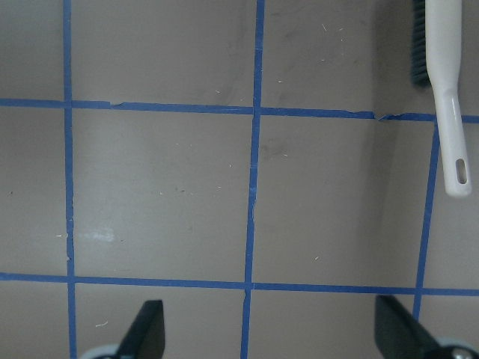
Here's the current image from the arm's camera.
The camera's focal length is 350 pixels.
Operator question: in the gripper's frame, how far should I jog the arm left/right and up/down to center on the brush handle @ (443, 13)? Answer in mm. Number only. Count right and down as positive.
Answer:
210, -220
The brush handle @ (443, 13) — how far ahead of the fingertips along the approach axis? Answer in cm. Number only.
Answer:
24.9
